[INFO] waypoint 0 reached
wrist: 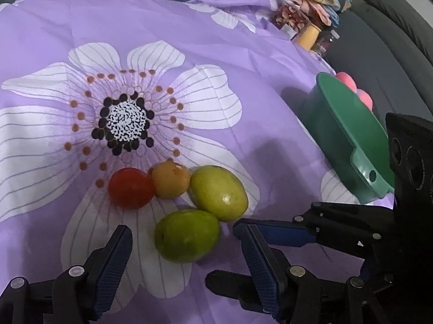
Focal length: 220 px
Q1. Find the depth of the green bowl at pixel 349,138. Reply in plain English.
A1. Estimated at 0.17 metres.

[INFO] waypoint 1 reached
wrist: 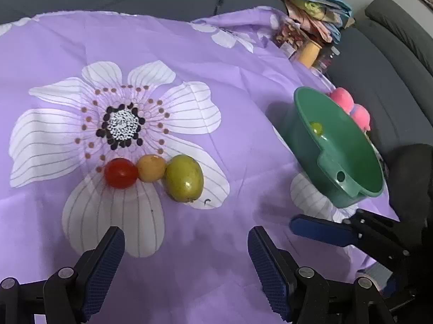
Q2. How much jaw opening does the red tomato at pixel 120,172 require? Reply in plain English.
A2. Approximately 0.03 metres.

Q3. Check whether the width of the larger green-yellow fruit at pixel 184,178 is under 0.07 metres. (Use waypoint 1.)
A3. Yes.

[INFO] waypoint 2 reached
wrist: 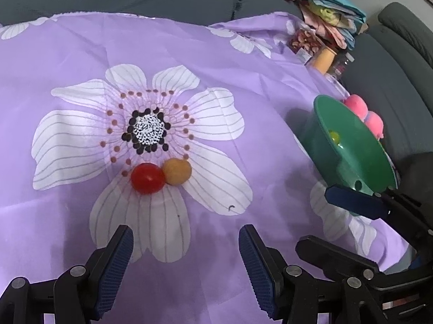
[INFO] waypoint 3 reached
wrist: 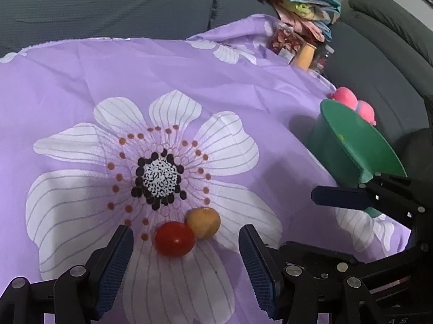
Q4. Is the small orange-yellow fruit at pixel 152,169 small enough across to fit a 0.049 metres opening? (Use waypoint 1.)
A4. Yes.

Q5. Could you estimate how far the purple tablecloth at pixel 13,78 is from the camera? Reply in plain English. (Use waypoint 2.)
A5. I'd estimate 0.20 metres.

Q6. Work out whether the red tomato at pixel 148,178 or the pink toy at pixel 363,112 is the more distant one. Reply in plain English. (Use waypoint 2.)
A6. The pink toy is farther.

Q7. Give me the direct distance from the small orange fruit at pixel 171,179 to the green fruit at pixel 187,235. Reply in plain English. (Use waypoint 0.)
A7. It comes to 0.04 metres.

